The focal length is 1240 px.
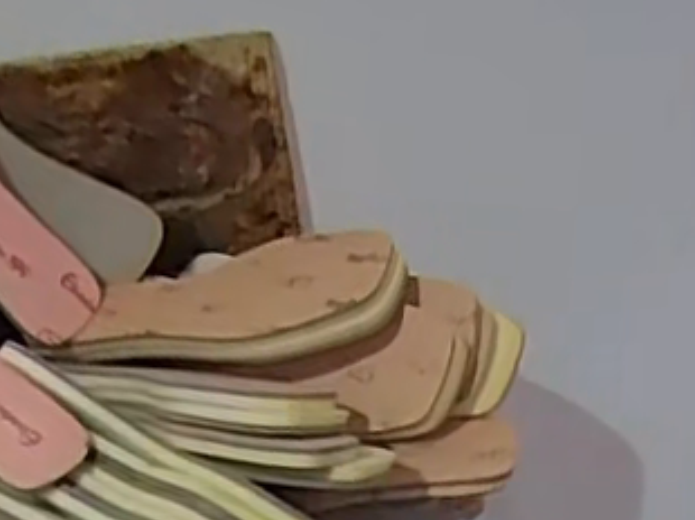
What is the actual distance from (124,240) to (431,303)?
0.652ft

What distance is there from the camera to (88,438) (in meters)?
0.69

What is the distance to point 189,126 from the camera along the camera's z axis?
790 millimetres

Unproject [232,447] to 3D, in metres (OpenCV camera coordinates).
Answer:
(-0.060, 0.098, 0.654)

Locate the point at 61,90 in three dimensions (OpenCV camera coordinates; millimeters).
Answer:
(-169, -100, 769)

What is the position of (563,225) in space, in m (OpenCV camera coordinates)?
(0.144, -0.023, 0.820)

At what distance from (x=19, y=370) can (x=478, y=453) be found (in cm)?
26.4

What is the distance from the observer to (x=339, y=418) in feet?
2.26

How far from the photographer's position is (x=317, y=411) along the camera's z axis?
2.223 feet

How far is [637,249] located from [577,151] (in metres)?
0.14

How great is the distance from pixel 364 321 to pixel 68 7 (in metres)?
0.24

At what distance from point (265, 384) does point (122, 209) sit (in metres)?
0.15

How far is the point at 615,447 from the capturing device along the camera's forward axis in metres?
1.01

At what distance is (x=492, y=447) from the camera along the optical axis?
2.407ft

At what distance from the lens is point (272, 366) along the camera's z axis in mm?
724

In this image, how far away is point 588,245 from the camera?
84.1 centimetres

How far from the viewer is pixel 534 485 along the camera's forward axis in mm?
1039

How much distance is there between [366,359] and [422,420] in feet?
0.18
